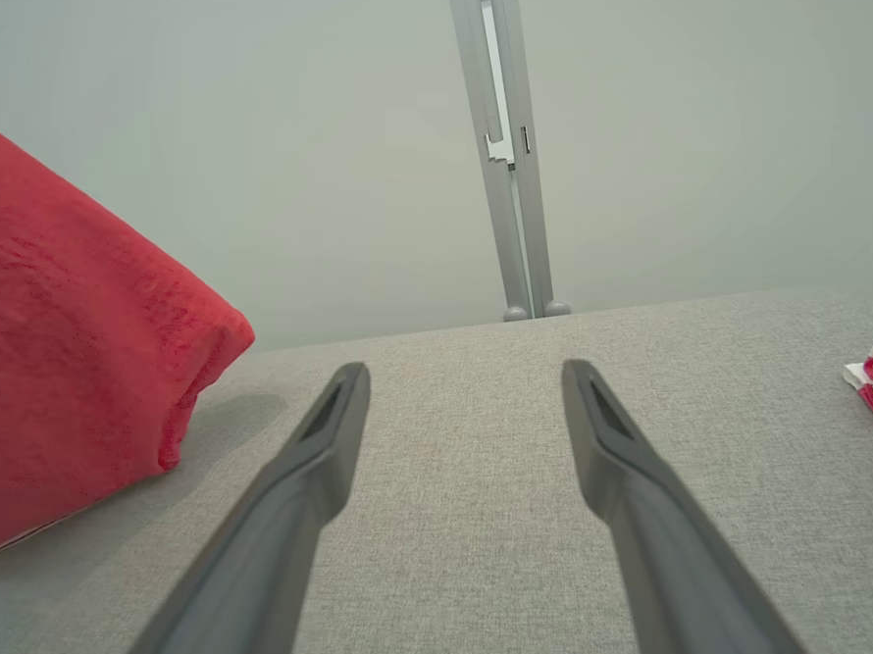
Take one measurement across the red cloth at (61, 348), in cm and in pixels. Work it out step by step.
Physical size ≈ 24.2 cm
Edges: (1, 136), (103, 496)
Size in the image = √((103 - 1)² + (496 - 136)²) = 374 px
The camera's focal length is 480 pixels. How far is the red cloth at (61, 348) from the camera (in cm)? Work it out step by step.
Distance from the camera = focal length × physical size / size in the image = 480 × 24.2 / 374 = 31.1 cm
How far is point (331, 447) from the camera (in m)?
0.084
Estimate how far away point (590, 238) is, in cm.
70.6
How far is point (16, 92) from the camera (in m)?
0.716
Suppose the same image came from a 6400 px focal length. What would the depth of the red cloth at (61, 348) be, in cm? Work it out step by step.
Distance from the camera = focal length × physical size / size in the image = 6400 × 24.2 / 374 = 414.1 cm
